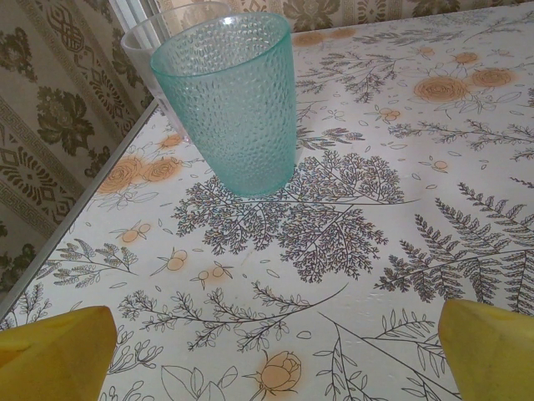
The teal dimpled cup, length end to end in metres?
0.110 m

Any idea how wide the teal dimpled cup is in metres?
0.067 m

